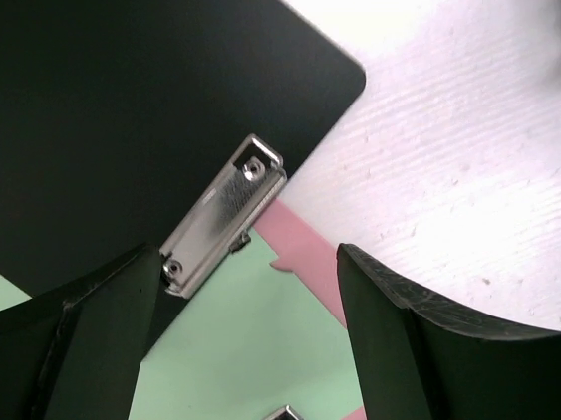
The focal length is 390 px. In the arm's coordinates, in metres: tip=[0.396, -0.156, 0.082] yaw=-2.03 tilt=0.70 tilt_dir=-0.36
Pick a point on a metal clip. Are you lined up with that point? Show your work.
Metal clip: at (213, 230)
Going straight down, the gripper lands at: (259, 219)
Offset right in the image ~ -0.024 m
Offset up in the image ~ -0.005 m
Image right, in the arm's axes = (cos(yaw), sin(yaw)) = (cos(-2.03), sin(-2.03)) = (-0.443, -0.896)
Image up, in the arm's axes = (-sin(yaw), cos(yaw)) = (0.896, -0.443)
Move = offset right * image right + offset up * image up = -0.024 * (-0.443, -0.896) + (-0.005) * (0.896, -0.443) = (0.006, 0.024) m
New position = tip + move = (0.396, -0.156) + (0.006, 0.024) = (0.402, -0.132) m
Distance to move = sqrt(0.006**2 + 0.024**2) = 0.025 m
Lined up (within 0.02 m)? 0.025 >= 0.02, so no
